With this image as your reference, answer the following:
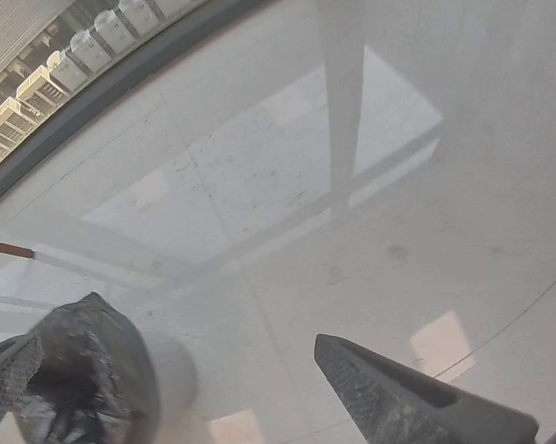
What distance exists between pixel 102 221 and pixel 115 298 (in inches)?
7.93

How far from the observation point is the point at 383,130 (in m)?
0.57

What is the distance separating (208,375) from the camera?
1.592 ft

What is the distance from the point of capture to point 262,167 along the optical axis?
59.1 cm

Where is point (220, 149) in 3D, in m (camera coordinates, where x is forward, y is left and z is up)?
(0.623, 0.122, 0.162)

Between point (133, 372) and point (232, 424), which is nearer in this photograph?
point (133, 372)

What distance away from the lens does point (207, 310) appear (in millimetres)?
522

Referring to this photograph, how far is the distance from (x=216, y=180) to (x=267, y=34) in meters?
0.45

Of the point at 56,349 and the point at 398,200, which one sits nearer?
the point at 56,349

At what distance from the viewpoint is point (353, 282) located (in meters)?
0.50

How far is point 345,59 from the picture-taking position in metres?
0.63

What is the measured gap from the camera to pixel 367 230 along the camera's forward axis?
1.715ft

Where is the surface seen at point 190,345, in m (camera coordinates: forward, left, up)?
(0.506, 0.151, -0.236)

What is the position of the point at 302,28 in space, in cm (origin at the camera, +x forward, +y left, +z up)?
(68.8, -9.3, 50.1)

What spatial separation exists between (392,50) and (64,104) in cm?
96.6

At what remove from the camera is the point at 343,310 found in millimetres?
491

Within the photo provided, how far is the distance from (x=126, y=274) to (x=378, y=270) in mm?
500

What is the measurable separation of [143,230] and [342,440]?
22.07 inches

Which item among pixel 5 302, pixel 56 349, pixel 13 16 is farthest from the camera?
pixel 5 302

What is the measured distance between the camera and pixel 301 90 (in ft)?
2.06

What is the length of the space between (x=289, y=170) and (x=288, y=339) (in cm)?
31.3

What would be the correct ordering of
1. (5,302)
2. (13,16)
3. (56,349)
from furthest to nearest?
(5,302), (13,16), (56,349)
